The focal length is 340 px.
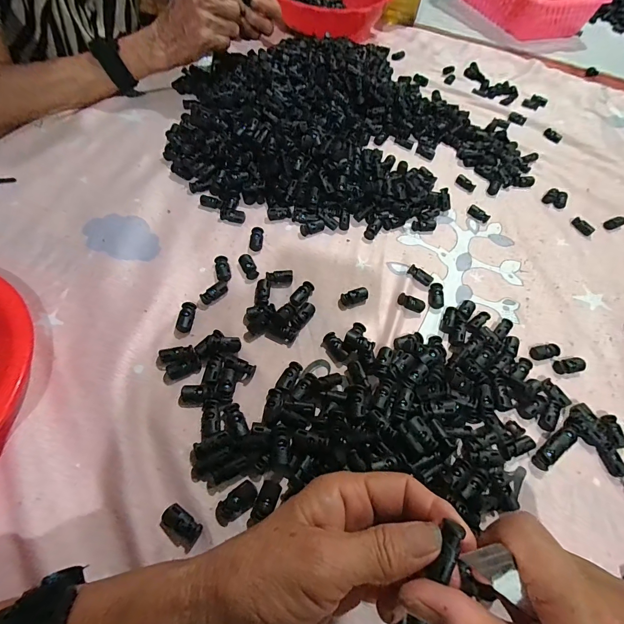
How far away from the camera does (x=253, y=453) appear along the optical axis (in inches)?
10.21

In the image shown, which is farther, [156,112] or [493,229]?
[156,112]

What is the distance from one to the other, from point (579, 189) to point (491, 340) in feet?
1.021

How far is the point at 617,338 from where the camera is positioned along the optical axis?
13.86 inches

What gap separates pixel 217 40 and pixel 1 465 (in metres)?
0.510

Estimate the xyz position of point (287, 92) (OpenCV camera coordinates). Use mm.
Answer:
(-31, -281, 440)

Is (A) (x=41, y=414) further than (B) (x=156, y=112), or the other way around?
(B) (x=156, y=112)

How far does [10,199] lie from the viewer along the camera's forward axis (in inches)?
14.50

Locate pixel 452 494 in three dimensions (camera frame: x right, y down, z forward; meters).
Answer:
(0.106, 0.137, 0.258)

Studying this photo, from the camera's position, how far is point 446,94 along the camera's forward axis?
1.863 feet

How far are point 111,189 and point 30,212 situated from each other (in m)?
0.082

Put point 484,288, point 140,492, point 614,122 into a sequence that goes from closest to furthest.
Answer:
1. point 140,492
2. point 484,288
3. point 614,122

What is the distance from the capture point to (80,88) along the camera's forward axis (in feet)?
1.415

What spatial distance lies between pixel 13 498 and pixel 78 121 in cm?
43.6

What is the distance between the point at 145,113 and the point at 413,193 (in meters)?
0.385

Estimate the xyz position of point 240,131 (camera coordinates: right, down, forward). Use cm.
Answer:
(-8.4, -21.1, 40.1)

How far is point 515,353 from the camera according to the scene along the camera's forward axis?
32.8 centimetres

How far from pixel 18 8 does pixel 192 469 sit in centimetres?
64.6

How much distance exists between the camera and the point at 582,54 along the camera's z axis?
0.715 meters

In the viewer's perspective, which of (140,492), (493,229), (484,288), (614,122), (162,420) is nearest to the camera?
(140,492)

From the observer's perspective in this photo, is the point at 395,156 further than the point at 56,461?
Yes

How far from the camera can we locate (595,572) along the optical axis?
155 millimetres

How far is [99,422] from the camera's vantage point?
0.262 metres
